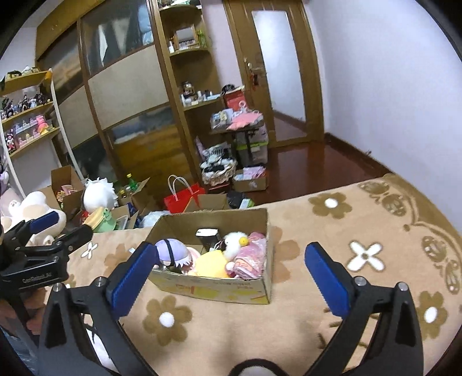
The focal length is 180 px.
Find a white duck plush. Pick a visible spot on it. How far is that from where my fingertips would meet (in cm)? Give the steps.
Where the fingertips would meet: pixel (231, 241), depth ≈ 12.9 cm
White duck plush: pixel (234, 241), depth ≈ 30.2 cm
Ahead = object depth − fingertip depth = 30.2 − 12.9 = 17.3 cm
Right of the fingertips ≈ 0.6 cm
Down from the fingertips ≈ 5.0 cm
Total distance = √(ahead² + right² + down²) = √(17.3² + 0.6² + 5.0²) = 18.0 cm
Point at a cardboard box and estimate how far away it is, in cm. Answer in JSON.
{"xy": [219, 289], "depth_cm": 25.2}
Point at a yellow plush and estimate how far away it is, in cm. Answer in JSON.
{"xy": [212, 264], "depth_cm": 29.6}
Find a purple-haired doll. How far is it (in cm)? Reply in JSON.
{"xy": [173, 251], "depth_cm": 29.7}
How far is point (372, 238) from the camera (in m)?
0.30
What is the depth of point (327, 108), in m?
1.74
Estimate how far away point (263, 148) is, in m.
1.58
